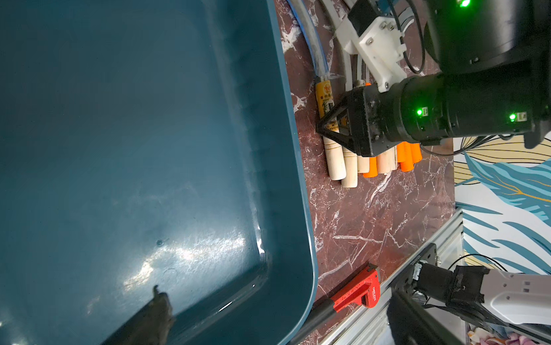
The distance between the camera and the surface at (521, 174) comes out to 21.5 in.
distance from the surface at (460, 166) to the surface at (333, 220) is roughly 21.9 in
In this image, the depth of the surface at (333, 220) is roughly 13.4 in.
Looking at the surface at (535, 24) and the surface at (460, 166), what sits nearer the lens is the surface at (535, 24).
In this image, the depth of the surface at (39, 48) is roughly 6.2 in.
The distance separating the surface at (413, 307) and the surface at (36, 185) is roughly 9.3 in.
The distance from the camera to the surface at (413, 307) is 3.1 in.
